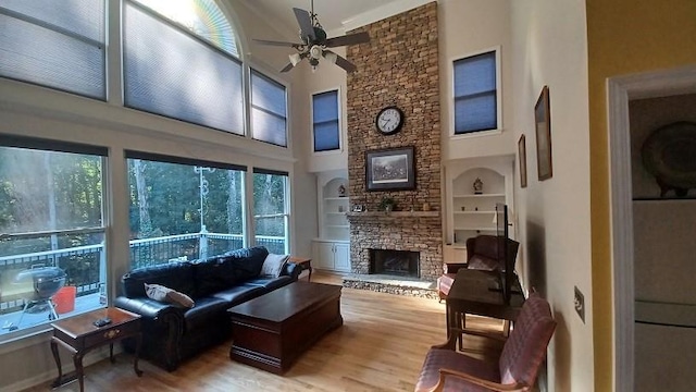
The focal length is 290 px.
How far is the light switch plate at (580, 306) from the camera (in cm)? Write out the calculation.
Edges: (574, 285), (583, 323)
Physical span: about 17.3 cm
Apparent span = sqrt((583 - 574)^2 + (323 - 285)^2) = 39 px
Distance = focal length * physical span / apparent span = 290 * 17.3 / 39 = 128.6 cm
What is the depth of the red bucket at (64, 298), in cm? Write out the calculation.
Edges: (65, 286), (65, 313)
Physical span: about 28.5 cm
Apparent span = 313 - 286 = 27 px
Distance = focal length * physical span / apparent span = 290 * 28.5 / 27 = 306.1 cm
